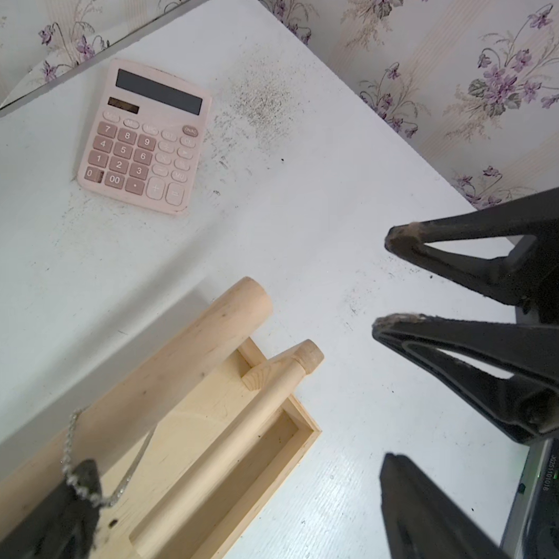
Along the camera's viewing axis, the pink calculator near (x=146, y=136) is 15.6 inches out.
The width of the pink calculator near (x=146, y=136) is 4.6 inches.
